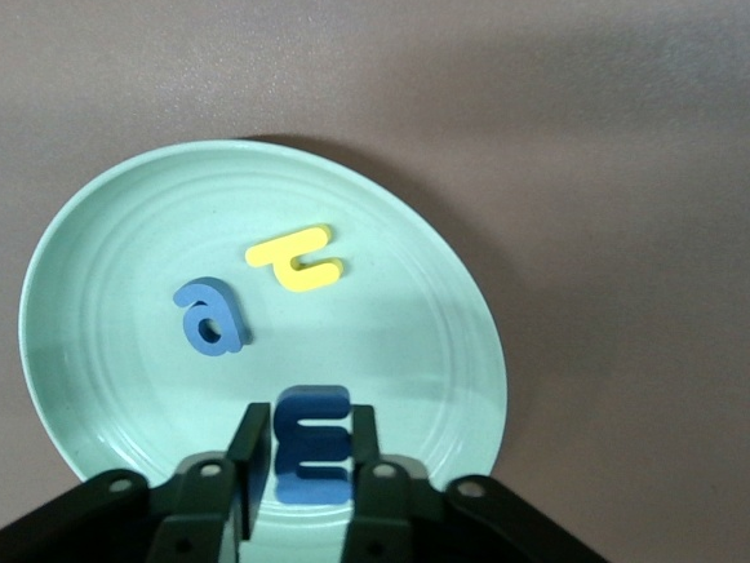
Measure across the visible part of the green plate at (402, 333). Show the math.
Physical size ~ 18.4 cm
Opposite edges: (21, 310), (491, 316)
Size in pixels = sqrt((491 - 21)**2 + (316 - 310)**2) = 470 px
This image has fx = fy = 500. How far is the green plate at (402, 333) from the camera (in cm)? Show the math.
Depth = focal length * physical size / size in pixels = 500 * 18.4 / 470 = 19.6 cm
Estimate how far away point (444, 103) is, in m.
0.18
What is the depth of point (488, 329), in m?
0.17
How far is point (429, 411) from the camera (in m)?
0.21
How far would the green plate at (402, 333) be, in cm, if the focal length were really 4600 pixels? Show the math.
Depth = focal length * physical size / size in pixels = 4600 * 18.4 / 470 = 180.1 cm
